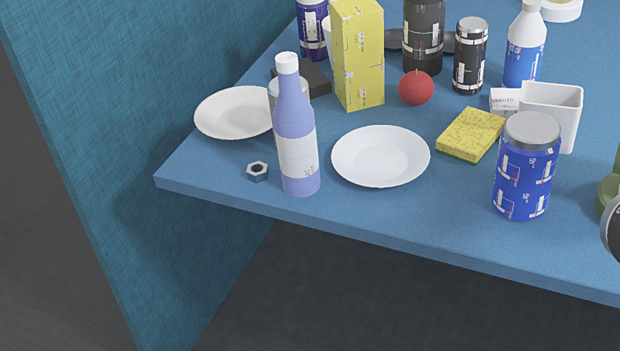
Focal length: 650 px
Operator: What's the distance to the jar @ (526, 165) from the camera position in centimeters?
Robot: The jar @ (526, 165) sits 85.3 cm from the camera.
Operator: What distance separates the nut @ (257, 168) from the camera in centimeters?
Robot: The nut @ (257, 168) has a depth from the camera of 105.3 cm.
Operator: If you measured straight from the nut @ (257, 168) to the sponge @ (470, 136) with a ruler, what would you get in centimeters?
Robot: The 3D distance between the nut @ (257, 168) and the sponge @ (470, 136) comes to 34.7 cm.
